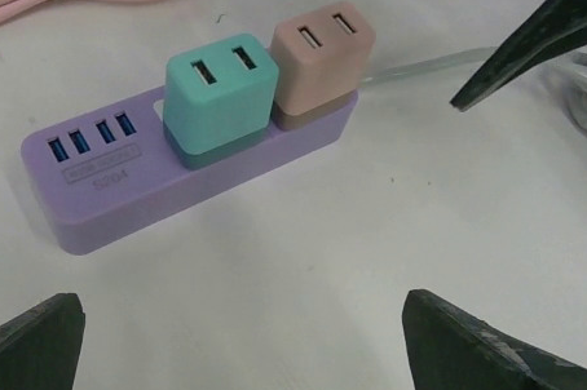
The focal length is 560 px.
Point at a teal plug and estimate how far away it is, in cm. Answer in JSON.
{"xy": [224, 74], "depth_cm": 21.0}
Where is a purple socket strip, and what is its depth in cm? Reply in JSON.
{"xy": [118, 186], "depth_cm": 23.3}
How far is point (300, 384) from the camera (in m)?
0.241
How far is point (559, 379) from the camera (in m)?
0.088
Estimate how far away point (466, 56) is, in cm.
34.1
